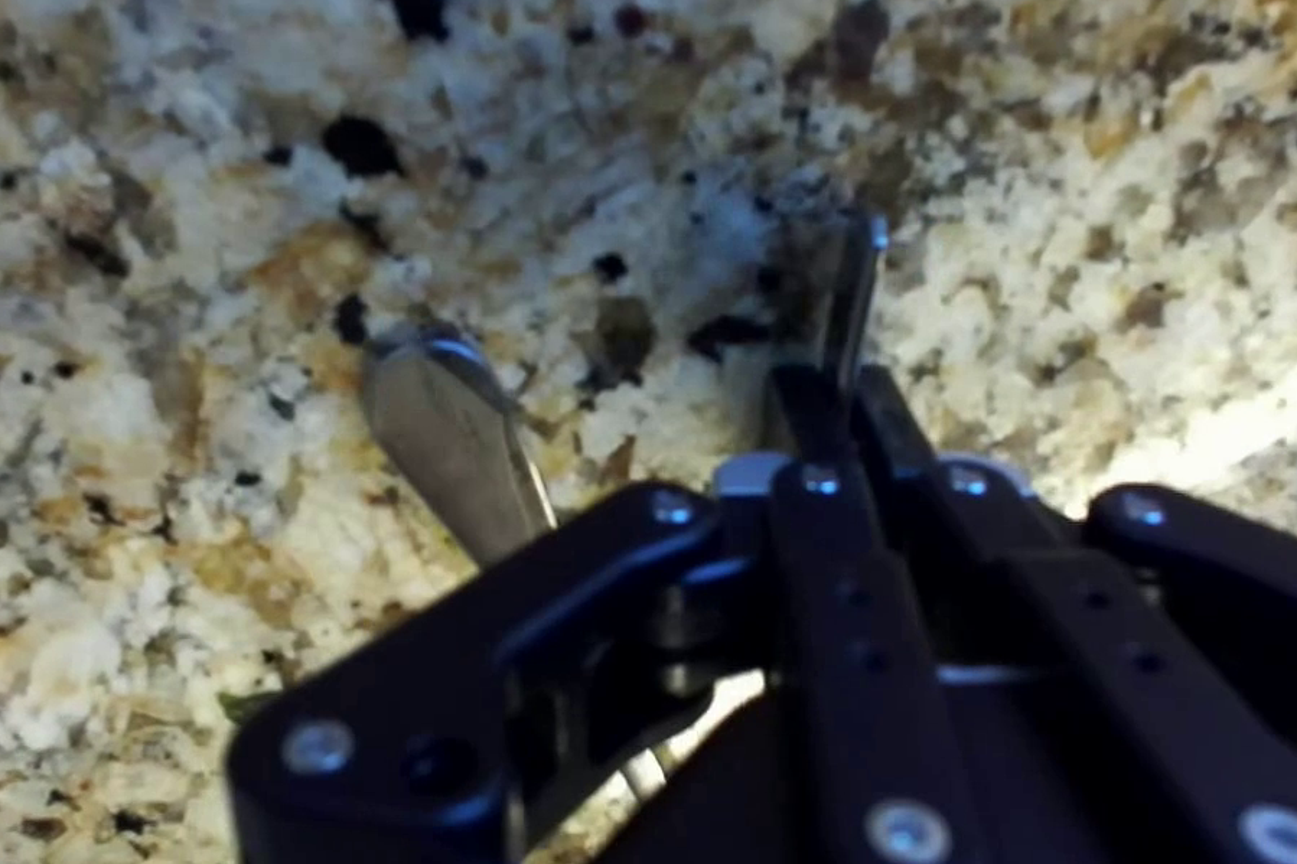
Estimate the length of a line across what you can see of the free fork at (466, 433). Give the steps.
Real span ≈ 2.2 cm
Edges: (403, 475), (514, 403)
Apparent span = √((514 - 403)² + (475 - 403)²) = 132 px
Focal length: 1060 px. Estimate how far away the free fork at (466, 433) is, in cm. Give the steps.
Distance = focal length · real span / apparent span = 1060 · 2.2 / 132 = 17.7 cm
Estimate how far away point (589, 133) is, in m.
0.155
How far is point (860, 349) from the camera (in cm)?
16.3
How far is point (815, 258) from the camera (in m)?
0.164
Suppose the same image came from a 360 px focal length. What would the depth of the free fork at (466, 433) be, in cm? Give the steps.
Distance = focal length · real span / apparent span = 360 · 2.2 / 132 = 6.0 cm
